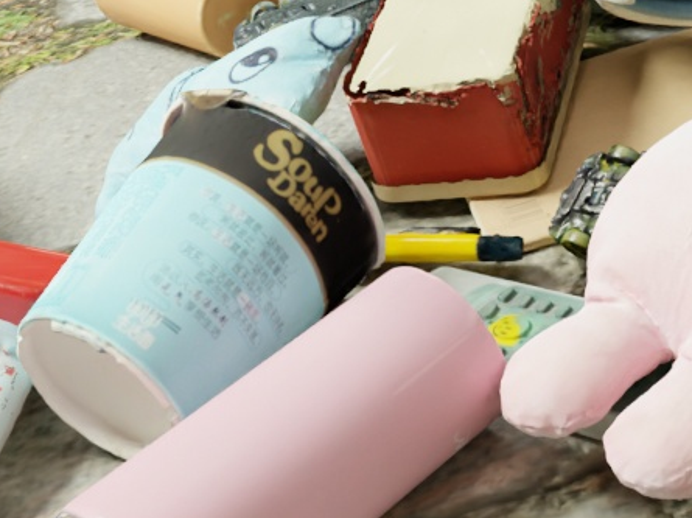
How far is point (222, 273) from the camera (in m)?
0.50
